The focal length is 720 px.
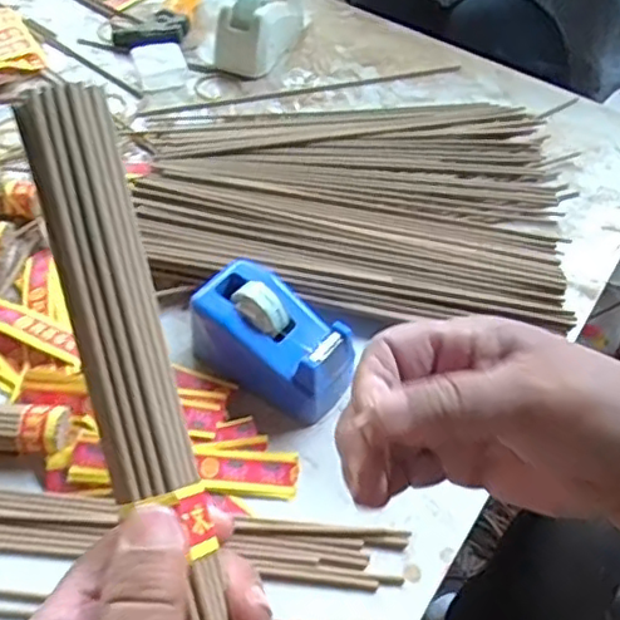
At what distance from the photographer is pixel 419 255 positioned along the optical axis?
52.2cm

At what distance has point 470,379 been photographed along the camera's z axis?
239mm

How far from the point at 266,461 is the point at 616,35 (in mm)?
731

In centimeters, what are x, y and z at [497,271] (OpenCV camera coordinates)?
(13.8, -2.8, 52.1)

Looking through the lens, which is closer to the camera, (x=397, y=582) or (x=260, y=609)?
(x=260, y=609)

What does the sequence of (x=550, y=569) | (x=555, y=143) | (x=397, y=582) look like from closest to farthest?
1. (x=397, y=582)
2. (x=550, y=569)
3. (x=555, y=143)

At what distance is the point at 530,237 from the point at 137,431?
1.339 feet

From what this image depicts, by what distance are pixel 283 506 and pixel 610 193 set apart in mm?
386

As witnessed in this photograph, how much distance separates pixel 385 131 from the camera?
615 millimetres

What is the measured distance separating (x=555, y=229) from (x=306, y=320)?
236 mm

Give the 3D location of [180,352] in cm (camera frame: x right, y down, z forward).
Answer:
(-8.5, 2.7, 47.5)

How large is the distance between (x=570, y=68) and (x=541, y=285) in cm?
41.2

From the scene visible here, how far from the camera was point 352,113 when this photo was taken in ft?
2.145

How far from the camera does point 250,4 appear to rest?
65.8cm

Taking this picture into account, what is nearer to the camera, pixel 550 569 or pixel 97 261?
pixel 97 261

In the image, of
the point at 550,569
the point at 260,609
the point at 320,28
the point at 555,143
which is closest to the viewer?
the point at 260,609

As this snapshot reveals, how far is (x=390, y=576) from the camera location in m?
0.384

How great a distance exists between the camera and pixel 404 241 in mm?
527

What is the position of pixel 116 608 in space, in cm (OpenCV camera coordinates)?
(-5.0, 7.8, 19.2)

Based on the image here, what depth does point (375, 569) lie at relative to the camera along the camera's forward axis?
0.386 meters

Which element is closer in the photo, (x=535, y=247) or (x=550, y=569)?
(x=550, y=569)

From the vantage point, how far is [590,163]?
2.029 feet

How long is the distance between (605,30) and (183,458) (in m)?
0.816
